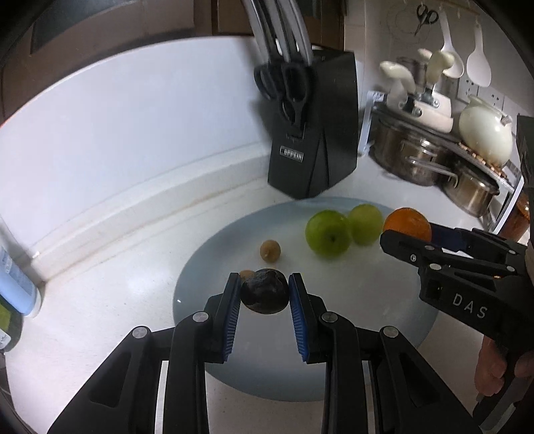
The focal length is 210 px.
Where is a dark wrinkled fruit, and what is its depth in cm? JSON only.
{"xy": [265, 291], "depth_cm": 10.3}
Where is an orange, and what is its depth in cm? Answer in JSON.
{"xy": [407, 221], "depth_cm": 13.5}
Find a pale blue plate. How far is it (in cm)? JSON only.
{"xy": [360, 320], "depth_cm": 16.7}
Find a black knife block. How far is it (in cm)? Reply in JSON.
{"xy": [313, 133], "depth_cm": 24.1}
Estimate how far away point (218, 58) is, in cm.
20.3
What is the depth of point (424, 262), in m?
0.093
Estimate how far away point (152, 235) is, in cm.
26.1
